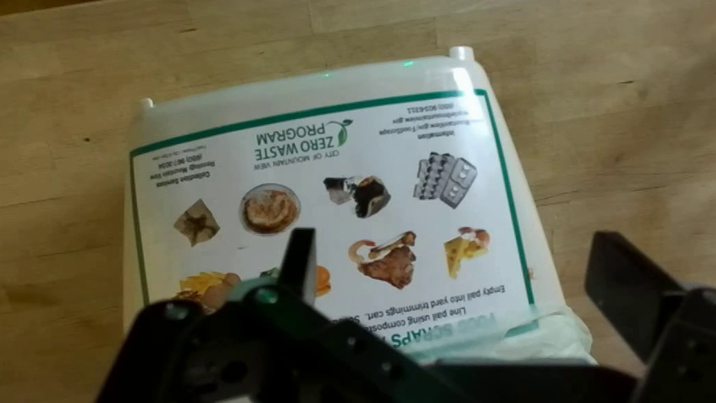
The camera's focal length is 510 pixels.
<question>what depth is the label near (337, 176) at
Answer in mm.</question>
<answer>242</answer>
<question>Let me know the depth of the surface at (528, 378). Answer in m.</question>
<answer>0.093</answer>
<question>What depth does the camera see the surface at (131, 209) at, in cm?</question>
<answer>26.5</answer>
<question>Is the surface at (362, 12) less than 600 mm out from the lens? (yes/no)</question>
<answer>Yes.</answer>
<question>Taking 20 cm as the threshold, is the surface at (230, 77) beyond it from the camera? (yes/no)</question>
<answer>Yes.</answer>
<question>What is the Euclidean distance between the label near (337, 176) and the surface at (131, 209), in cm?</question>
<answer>11.2</answer>
